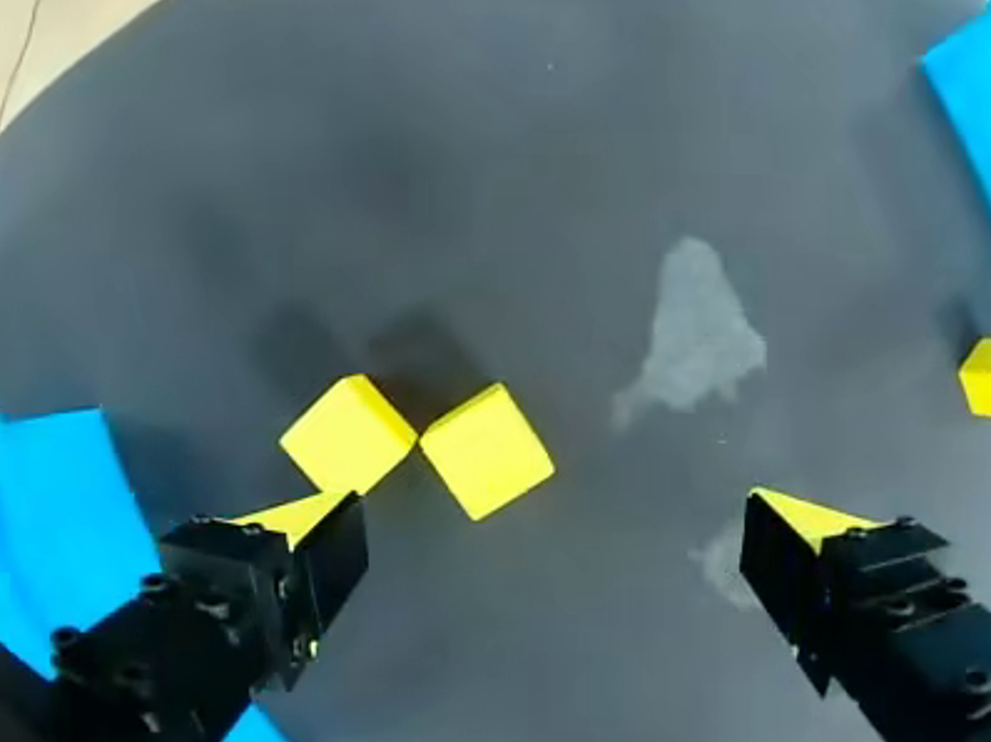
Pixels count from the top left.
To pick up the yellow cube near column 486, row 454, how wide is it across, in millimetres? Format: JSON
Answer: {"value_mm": 31}
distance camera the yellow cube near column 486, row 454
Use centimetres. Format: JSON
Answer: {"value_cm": 15.1}
